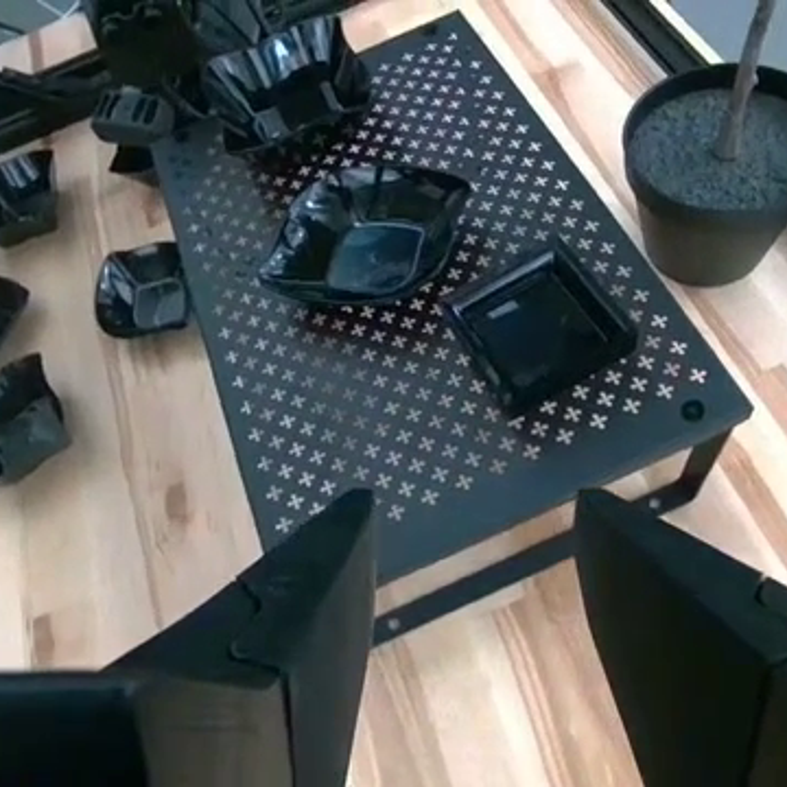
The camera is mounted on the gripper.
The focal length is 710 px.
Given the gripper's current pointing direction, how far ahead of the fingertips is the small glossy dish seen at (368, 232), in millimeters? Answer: around 257 mm
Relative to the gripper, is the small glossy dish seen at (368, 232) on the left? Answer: yes
